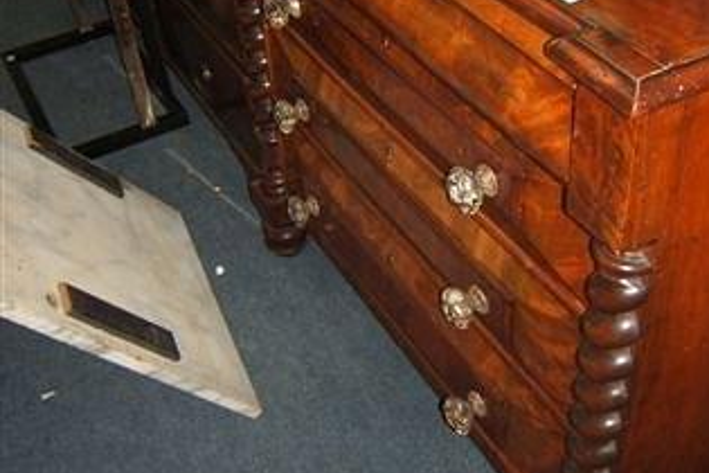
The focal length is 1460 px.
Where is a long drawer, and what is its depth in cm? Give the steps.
Location: (442, 230)
Edges: (284, 46), (568, 402)
Apparent size = √((568 - 284)² + (402 - 46)²) = 455 px
Actual size ≈ 64.8 cm
Depth = focal length × actual size / apparent size = 1460 × 64.8 / 455 = 207.9 cm
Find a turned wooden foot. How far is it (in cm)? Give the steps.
Location: (275, 221)
Edges: (253, 181), (293, 253)
Apparent size = √((293 - 253)² + (253 - 181)²) = 82 px
Actual size ≈ 16.1 cm
Depth = focal length × actual size / apparent size = 1460 × 16.1 / 82 = 286.7 cm
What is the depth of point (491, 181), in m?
1.880
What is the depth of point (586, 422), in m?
1.858
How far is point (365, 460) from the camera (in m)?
2.480
